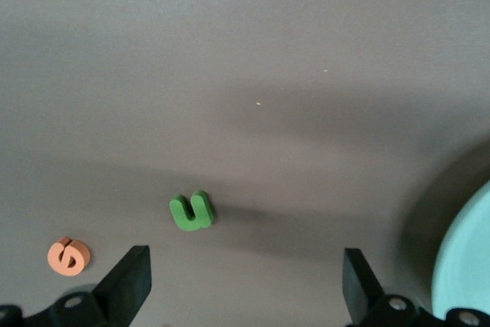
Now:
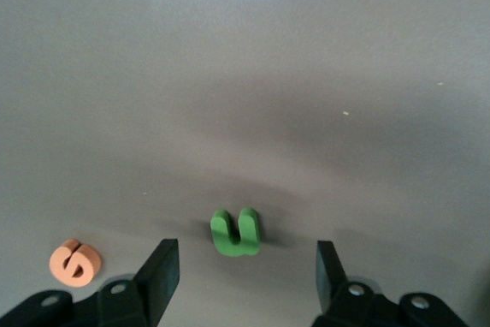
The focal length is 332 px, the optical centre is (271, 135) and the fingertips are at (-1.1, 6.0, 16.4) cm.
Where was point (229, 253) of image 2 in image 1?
[188, 228]
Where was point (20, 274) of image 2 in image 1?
[25, 271]
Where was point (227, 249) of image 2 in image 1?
[186, 225]
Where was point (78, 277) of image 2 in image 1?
[72, 267]
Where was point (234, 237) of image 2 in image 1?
[190, 214]
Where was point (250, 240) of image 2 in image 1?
[203, 216]
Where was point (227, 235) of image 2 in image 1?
[184, 214]
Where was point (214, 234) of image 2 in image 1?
[174, 215]
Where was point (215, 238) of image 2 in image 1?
[175, 217]
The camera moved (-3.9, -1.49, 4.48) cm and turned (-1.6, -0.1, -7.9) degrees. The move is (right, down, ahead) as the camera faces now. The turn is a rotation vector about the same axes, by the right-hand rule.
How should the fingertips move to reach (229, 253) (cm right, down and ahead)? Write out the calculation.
Match in image 1: (188, 228)
Lens distortion: small
Corrected for the turn = (188, 228) rotated by (1.6, 0.1, 7.9) degrees = (178, 206)
Parallax in x = 178 - 229 = -51 px
Pixels from centre = 178 - 271 = -93 px
Depth = (focal length · move right - pixels from centre · move ahead) / parallax = (332 · (-3.9) - (-93) · 4.48) / (-51) = (-1294.8 - (-416.64)) / (-51) = -878.16 / (-51) = 17.2 cm
Right of the camera = (x - centre x) · depth / focal length = (229 - 271) · 17.2 / 332 = -2.2 cm
Down from the camera = (y - centre y) · depth / focal length = (253 - 135) · 17.2 / 332 = 6.1 cm
Offset = (right, down, depth) - fingertips = (-2.2, 6.1, 17.2) - (-1.1, 6.0, 16.4) = (-1.1, 0.1, 0.8) cm
Between the fingers? maybe
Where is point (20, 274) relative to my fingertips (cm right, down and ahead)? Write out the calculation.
Match in image 1: (25, 271)
Lens distortion: small
Corrected for the turn = (25, 271) rotated by (1.6, 0.1, 7.9) degrees = (13, 226)
Parallax in y = 226 - 274 = -48 px
Pixels from centre = 226 - 135 = 91 px
Depth = (focal length · move down - pixels from centre · move ahead) / parallax = (332 · (-1.49) - 91 · 4.48) / (-48) = (-494.68 - 407.68) / (-48) = -902.36 / (-48) = 18.8 cm
Right of the camera ≈ -14.4 cm
Down from the camera ≈ 7.9 cm
Offset = (right, down, depth) - fingertips = (-14.4, 7.9, 18.8) - (-1.1, 6.0, 16.4) = (-13.3, 1.9, 2.4) cm
Between the fingers? no
